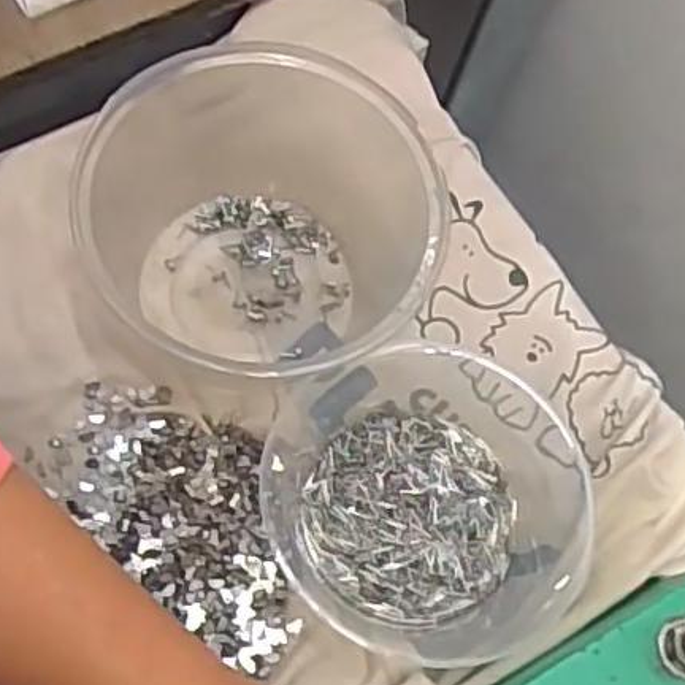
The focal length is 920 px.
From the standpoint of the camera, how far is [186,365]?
400 millimetres

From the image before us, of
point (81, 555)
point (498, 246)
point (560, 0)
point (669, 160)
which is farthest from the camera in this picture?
point (669, 160)

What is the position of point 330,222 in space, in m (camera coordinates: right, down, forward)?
(-0.007, -0.057, 0.441)

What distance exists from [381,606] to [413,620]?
1.4 centimetres

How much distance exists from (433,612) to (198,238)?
197 mm

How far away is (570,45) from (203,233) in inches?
12.66

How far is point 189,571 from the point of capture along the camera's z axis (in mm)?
355

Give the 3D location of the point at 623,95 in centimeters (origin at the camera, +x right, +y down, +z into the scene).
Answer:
(18.7, -16.6, 65.5)

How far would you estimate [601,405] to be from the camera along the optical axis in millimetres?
419

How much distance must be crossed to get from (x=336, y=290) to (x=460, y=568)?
13.6 cm

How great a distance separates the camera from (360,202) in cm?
43.4

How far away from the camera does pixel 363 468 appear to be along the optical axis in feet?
1.26

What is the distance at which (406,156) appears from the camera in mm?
426

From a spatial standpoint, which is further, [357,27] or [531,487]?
[357,27]

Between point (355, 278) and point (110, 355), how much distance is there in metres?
0.12

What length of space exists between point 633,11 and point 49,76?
1.209 feet

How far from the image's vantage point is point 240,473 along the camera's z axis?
0.38 metres

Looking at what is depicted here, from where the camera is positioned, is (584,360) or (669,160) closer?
(584,360)

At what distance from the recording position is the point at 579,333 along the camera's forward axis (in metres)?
0.43

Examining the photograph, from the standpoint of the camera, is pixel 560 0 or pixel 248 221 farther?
pixel 560 0

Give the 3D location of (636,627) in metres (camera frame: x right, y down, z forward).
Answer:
(0.103, 0.101, 0.337)

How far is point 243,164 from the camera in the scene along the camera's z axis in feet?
1.45

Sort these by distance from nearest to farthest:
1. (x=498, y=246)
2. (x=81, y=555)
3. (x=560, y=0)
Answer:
(x=81, y=555) < (x=498, y=246) < (x=560, y=0)
